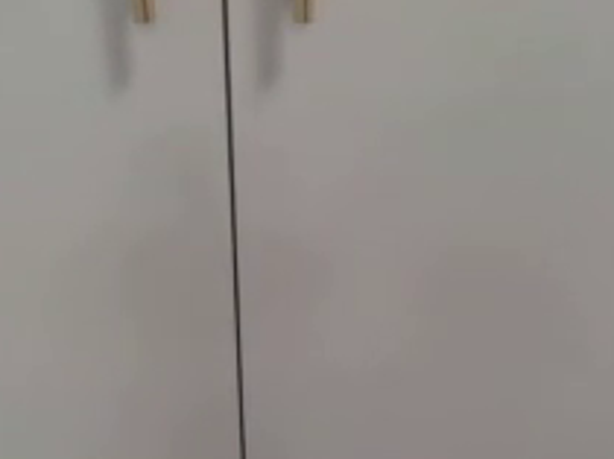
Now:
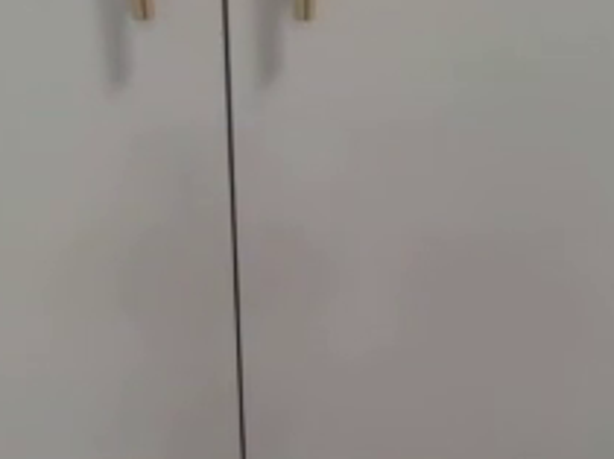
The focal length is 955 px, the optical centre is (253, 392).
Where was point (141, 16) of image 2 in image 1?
[143, 19]
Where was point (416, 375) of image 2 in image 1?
[415, 376]
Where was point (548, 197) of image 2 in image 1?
[545, 199]
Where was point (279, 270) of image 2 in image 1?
[278, 271]
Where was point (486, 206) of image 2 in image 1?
[484, 207]
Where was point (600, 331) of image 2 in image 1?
[598, 332]
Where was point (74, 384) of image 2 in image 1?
[75, 385]
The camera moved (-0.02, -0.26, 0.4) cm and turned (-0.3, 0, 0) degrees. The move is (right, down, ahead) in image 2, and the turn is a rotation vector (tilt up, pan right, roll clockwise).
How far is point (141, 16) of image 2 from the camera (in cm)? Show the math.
In image 1: (143, 19)
Lens distortion: small
Without the rotation = (143, 19) rotated by (0.3, 0, 0) degrees = (143, 13)
Shift in y = 13 - 16 = -3 px, too small to triangulate
Estimated depth ≈ 47.7 cm
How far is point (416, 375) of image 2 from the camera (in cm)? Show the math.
In image 1: (415, 376)
Lens distortion: small
Without the rotation = (415, 376) rotated by (0.3, 0, 0) degrees = (415, 371)
Shift in y = 371 - 375 = -4 px, too small to triangulate
Estimated depth ≈ 66.0 cm
